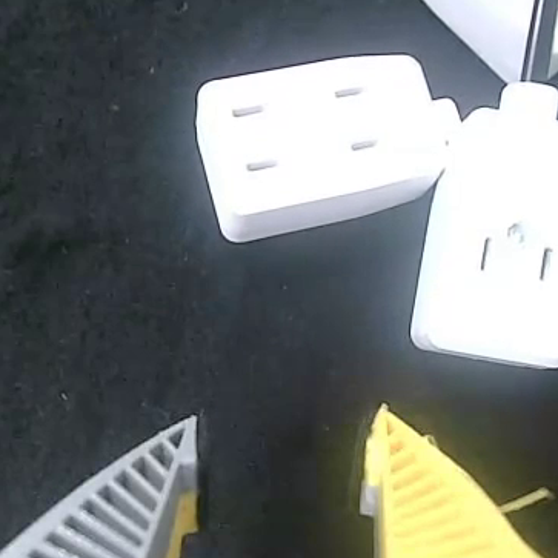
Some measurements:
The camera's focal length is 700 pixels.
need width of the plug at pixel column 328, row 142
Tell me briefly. 3 cm wide.
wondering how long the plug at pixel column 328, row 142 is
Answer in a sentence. I'd put the plug at pixel column 328, row 142 at 5 cm.
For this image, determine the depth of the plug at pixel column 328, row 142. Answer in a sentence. The plug at pixel column 328, row 142 sits about 14 cm away.
